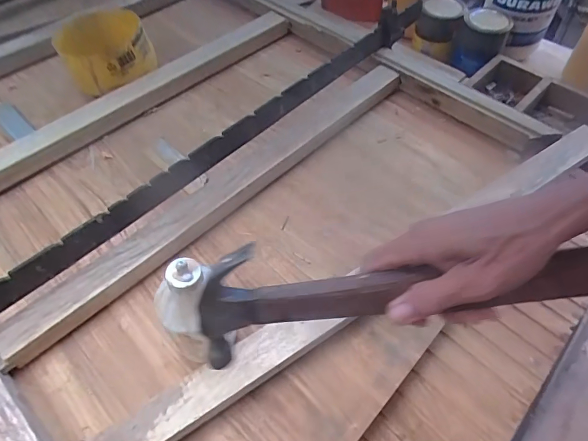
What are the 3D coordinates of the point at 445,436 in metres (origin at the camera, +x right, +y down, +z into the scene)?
(0.180, 0.256, 0.454)

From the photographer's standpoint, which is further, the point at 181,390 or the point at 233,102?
the point at 233,102

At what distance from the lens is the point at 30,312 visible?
494 mm

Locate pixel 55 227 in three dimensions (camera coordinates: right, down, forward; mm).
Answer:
(-354, 10, 615)

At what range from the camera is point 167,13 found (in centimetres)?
98.5

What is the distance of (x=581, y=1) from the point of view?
1.613 meters

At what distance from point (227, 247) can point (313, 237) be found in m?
0.124

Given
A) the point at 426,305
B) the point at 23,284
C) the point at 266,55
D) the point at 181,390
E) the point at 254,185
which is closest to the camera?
the point at 426,305

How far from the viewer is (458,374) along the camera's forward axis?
49.5 centimetres

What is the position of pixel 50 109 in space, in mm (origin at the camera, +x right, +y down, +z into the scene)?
(-461, -211, 786)

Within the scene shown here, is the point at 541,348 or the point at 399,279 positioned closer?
the point at 399,279

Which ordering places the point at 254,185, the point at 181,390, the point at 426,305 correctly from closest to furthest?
the point at 426,305 → the point at 181,390 → the point at 254,185

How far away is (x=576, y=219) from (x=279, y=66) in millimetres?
694

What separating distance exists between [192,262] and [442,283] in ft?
0.726

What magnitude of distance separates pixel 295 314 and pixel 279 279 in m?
0.245

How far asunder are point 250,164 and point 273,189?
0.172ft

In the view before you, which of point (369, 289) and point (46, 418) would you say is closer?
point (369, 289)

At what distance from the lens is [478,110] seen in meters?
0.649

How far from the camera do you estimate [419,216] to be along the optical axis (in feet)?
1.868

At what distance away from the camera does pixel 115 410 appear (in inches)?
17.98

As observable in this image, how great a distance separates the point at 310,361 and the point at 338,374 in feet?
0.118

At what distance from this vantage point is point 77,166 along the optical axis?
2.292 ft

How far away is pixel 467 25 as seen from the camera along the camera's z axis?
88.4cm
